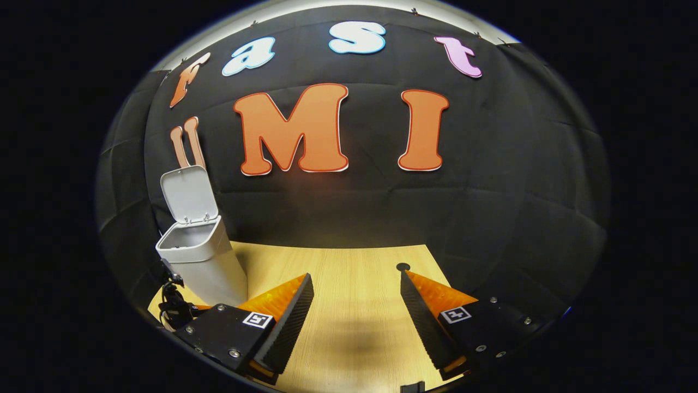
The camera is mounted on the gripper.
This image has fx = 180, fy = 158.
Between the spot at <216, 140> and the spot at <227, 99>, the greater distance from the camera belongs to the spot at <216, 140>.
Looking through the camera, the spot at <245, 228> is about 633 millimetres away.
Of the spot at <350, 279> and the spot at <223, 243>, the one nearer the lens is the spot at <223, 243>.
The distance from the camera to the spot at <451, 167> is 526 millimetres.
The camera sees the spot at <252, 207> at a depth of 583 millimetres.
